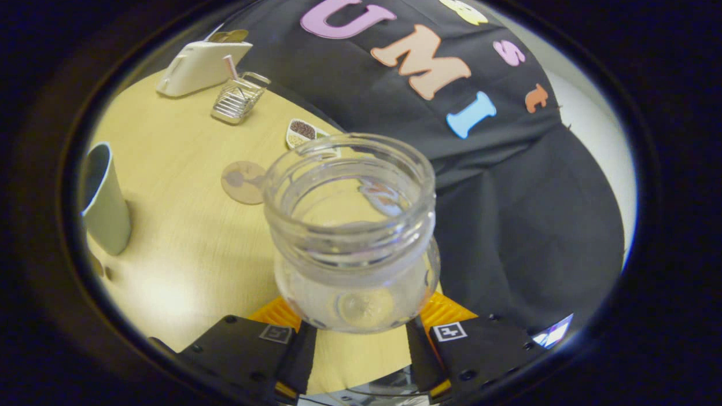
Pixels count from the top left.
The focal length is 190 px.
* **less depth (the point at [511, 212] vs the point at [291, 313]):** The point at [291, 313].
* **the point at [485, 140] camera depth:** 75.9 cm.
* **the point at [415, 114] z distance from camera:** 68.9 cm.
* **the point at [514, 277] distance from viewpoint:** 63.3 cm.
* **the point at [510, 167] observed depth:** 81.1 cm.
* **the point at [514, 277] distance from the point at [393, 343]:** 82.8 cm.
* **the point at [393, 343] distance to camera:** 22.4 cm.
